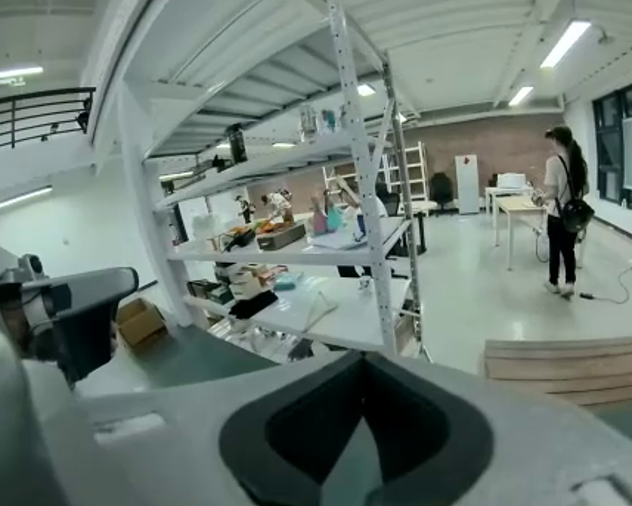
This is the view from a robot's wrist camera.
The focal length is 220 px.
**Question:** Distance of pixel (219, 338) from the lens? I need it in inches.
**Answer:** 70.5 in

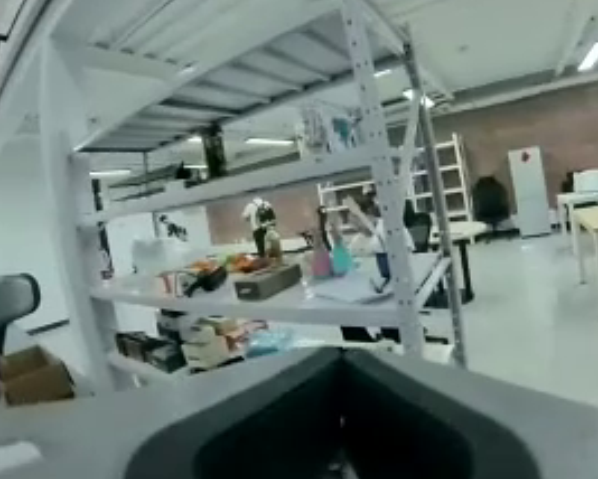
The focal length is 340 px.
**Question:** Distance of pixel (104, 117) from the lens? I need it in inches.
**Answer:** 163.7 in

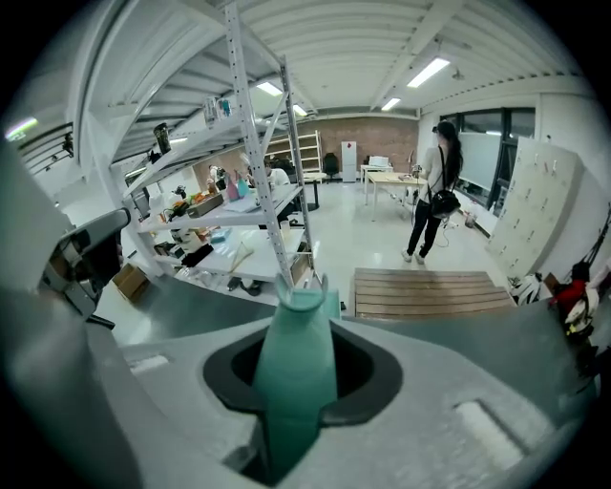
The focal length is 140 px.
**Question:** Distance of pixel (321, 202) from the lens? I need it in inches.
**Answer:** 139.6 in

